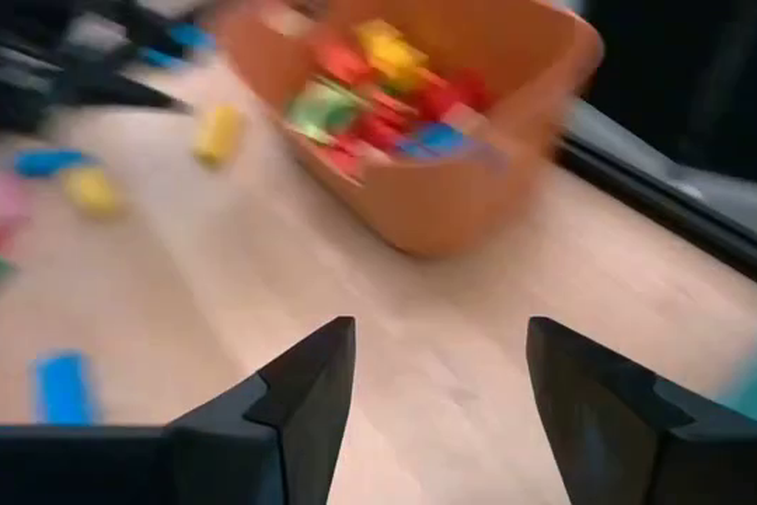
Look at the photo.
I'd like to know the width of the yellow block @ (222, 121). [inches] About 1.5 inches.
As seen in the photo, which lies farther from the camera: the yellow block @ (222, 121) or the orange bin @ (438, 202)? The yellow block.
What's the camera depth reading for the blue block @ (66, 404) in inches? About 12.0 inches.
